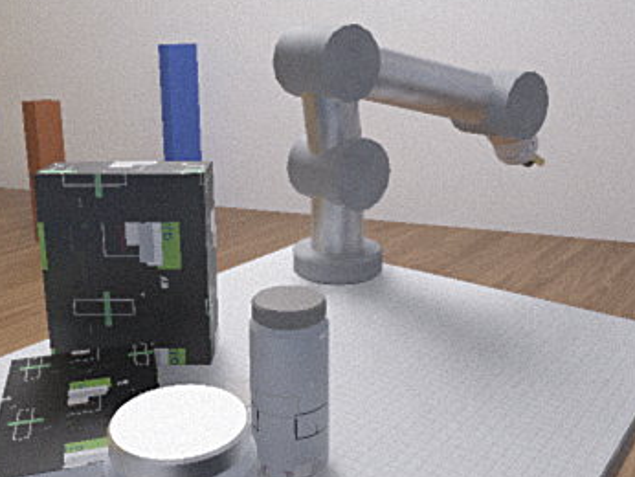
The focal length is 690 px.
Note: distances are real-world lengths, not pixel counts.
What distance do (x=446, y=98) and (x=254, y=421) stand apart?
0.571 m

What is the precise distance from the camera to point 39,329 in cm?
224.2

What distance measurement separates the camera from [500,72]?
0.980m

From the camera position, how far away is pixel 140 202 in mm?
665

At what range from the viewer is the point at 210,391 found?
15.06 inches

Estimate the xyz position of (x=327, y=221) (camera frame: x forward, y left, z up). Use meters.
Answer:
(0.938, -0.014, 0.024)

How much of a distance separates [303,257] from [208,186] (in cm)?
28.5

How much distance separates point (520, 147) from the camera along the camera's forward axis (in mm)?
1084

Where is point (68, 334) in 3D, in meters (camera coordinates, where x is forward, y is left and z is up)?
(0.705, 0.254, -0.098)

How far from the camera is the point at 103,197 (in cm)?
66.3

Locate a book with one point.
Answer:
(61, 426)

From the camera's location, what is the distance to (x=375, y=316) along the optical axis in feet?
2.744

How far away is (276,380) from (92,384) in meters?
0.203

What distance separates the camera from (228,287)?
0.929 m
